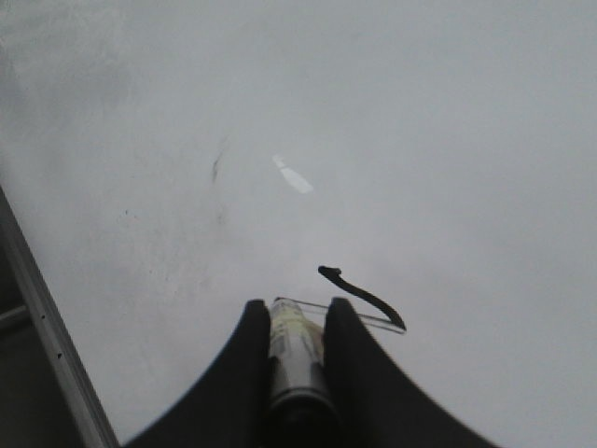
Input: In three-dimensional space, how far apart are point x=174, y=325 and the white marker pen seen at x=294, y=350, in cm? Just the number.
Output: 16.3
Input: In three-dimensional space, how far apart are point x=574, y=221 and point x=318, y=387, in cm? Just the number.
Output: 18.8
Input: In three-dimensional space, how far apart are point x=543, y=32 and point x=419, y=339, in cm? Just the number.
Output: 18.7
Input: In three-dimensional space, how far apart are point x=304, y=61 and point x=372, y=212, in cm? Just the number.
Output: 11.4
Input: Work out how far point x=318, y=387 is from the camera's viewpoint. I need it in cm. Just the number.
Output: 8.6
